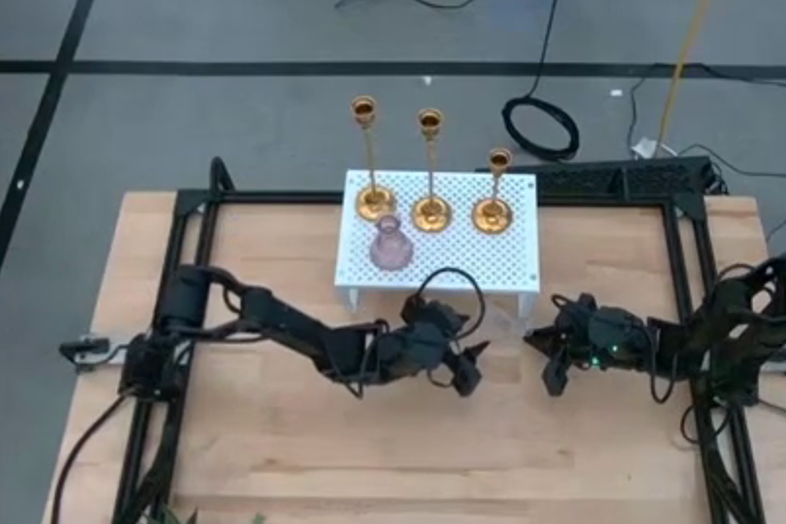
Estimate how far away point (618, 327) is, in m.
0.874
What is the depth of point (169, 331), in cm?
70.1
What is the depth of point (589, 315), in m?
0.963
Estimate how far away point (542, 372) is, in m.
0.947
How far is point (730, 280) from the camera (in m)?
0.751
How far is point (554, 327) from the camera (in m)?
1.018
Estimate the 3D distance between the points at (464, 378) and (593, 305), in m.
0.269
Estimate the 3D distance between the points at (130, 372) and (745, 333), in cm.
86.2
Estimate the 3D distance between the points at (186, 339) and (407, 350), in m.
0.278
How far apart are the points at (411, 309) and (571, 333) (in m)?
0.254
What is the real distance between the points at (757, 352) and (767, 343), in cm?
3.6
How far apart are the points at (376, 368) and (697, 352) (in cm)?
44.7
